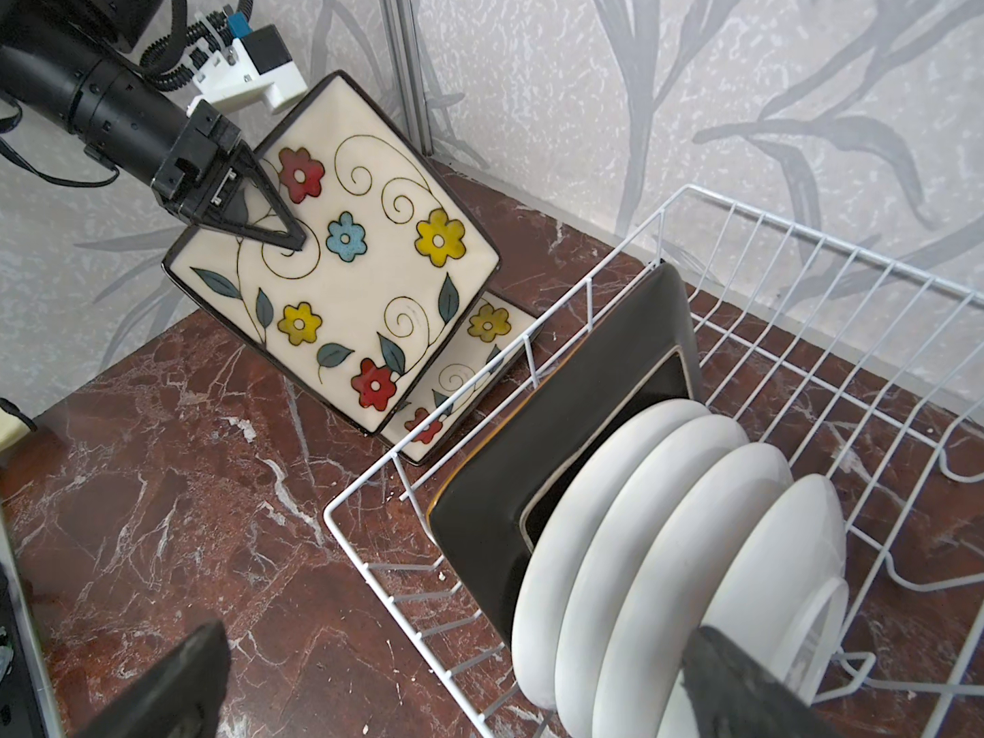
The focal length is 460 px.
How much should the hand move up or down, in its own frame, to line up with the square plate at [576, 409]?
Move the gripper 2.7cm down.
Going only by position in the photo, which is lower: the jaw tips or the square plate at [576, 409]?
The jaw tips are lower in the photo.
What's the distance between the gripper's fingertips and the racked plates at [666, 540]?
About 15.6cm from the racked plates.
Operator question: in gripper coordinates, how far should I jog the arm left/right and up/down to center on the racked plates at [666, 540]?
Move 10.2cm to the right and 6.8cm down.
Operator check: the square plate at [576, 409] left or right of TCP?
Right!
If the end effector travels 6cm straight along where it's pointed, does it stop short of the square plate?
yes
